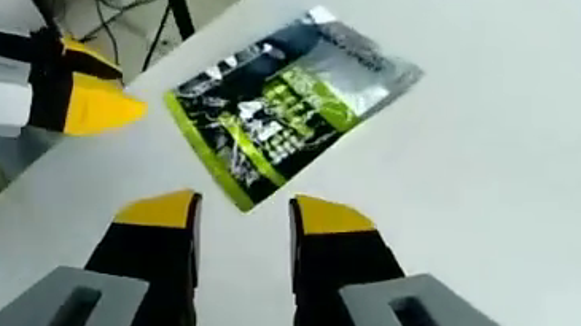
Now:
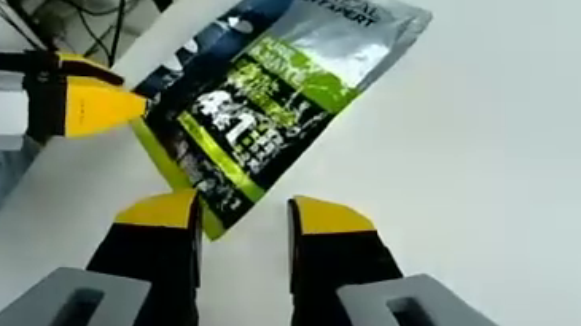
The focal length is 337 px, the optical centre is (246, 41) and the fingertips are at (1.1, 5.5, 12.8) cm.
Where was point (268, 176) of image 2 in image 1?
[290, 168]
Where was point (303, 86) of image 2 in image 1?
[321, 108]
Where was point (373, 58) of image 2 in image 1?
[375, 97]
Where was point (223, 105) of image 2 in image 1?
[257, 113]
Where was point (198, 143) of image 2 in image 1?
[235, 139]
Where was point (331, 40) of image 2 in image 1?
[346, 78]
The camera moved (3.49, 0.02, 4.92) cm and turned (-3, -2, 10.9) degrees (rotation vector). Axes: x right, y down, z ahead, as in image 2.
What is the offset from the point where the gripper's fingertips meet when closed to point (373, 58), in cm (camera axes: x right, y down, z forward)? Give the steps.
In image 1: (375, 97)
Lens distortion: too large to triangulate
Depth by eye ~ 16.4 cm
Right of the camera ~ 6.5 cm
Down from the camera ~ 0.8 cm
Offset = (right, down, depth) - fingertips = (6.5, 0.8, 16.4) - (1.1, 5.5, 12.8) = (5.4, -4.7, 3.6) cm
Between the fingers? no
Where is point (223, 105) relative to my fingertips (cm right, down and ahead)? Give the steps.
In image 1: (257, 113)
Lens distortion: small
Corrected for the turn = (257, 113) rotated by (3, 2, -10.9) degrees = (280, 91)
Parallax in x = 280 - 223 = 57 px
Pixels from centre = 280 - 246 = 34 px
Depth = (focal length * move right - pixels from centre * move ahead) / parallax = (337 * 3.49 - 34 * 4.92) / 57 = (1176.13 - 167.28) / 57 = 1008.85 / 57 = 17.7 cm
Right of the camera = (x - centre x) * depth / focal length = (223 - 246) * 17.7 / 337 = -1.2 cm
Down from the camera = (y - centre y) * depth / focal length = (105 - 41) * 17.7 / 337 = 3.4 cm
Offset = (right, down, depth) - fingertips = (-1.2, 3.4, 17.7) - (1.1, 5.5, 12.8) = (-2.3, -2.1, 4.9) cm
Between the fingers? no
